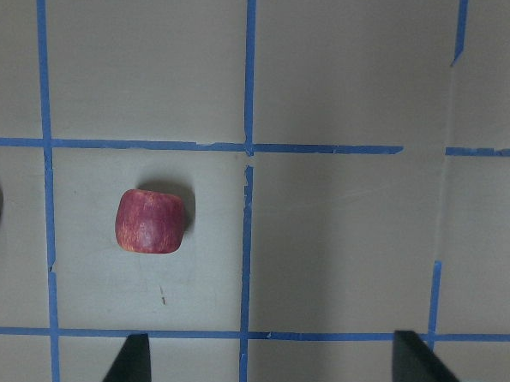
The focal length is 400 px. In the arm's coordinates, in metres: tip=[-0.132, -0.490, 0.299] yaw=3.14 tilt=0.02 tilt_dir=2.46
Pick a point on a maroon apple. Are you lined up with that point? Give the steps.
Maroon apple: pixel (151, 217)
Spot straight below the gripper: (245, 211)
Gap right in the image ≈ -0.103 m
Gap up in the image ≈ 0.005 m
Image right, in the arm's axes = (cos(yaw), sin(yaw)) = (cos(3.14), sin(3.14)) = (-1.000, 0.002)
Image up, in the arm's axes = (-sin(yaw), cos(yaw)) = (-0.002, -1.000)
Move = gap right × image right + gap up × image up = -0.103 × (-1.000, 0.002) + 0.005 × (-0.002, -1.000) = (0.103, -0.005) m
Target = tip + move = (-0.132, -0.490) + (0.103, -0.005) = (-0.029, -0.495) m
Length of the move = √(0.103² + (-0.005)²) = 0.103 m
Lined up (within 0.02 m)? 0.103 ≥ 0.02, so no
